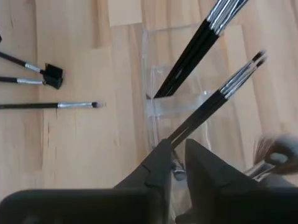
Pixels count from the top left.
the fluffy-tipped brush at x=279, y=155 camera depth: 0.10 m
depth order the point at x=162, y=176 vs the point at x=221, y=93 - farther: The point at x=221, y=93
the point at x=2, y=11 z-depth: 0.26 m
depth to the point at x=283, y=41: 0.23 m
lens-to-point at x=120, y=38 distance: 0.25 m
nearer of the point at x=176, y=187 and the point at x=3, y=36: The point at x=176, y=187
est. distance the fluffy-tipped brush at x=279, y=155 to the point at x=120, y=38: 0.21 m
